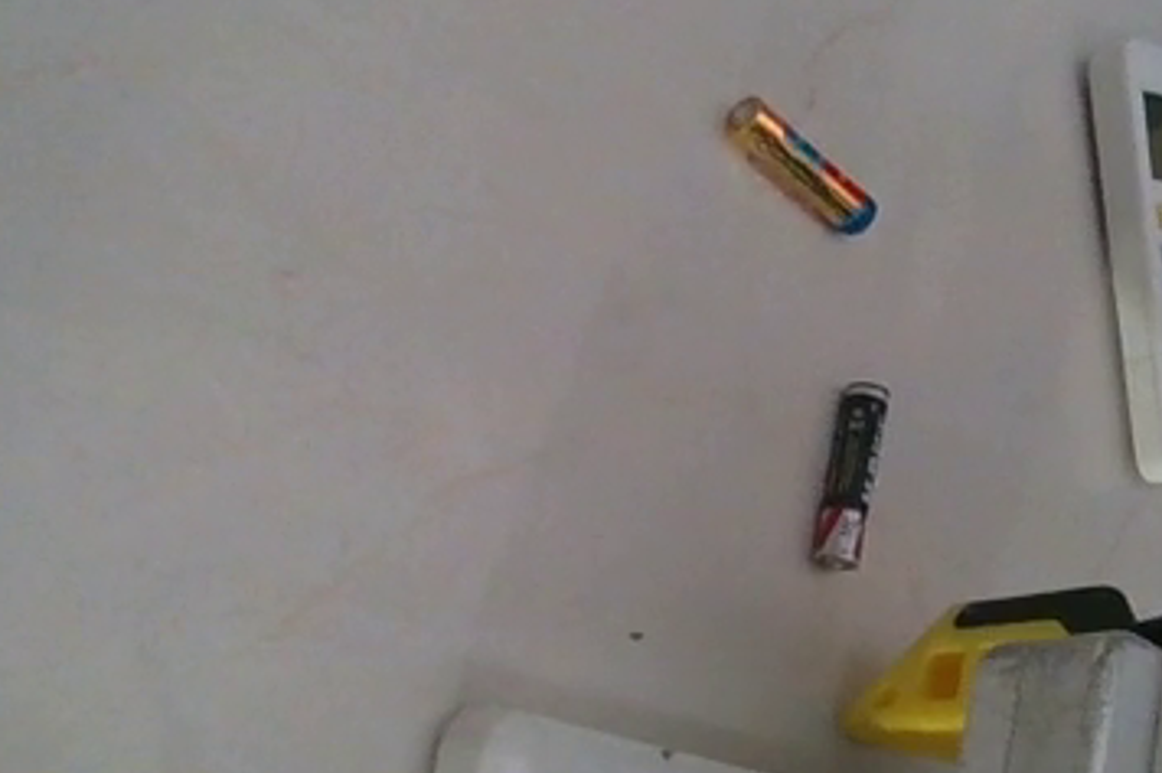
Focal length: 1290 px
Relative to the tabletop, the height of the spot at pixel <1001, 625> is 4 cm.
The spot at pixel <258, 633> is 0 cm above the tabletop.
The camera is 19 cm above the tabletop.
